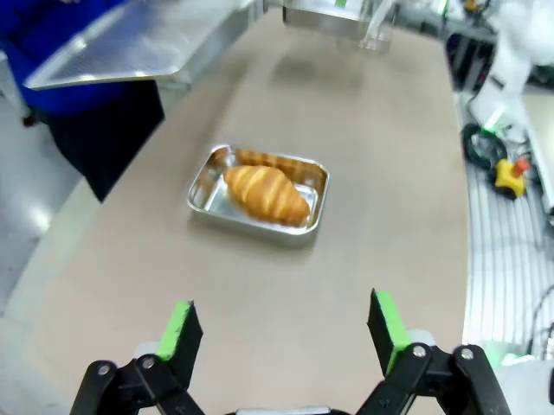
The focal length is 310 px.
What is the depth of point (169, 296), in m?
0.396
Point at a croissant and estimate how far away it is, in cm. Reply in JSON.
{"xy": [260, 188], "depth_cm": 44.1}
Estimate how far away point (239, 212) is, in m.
0.471
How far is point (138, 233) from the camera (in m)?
0.449
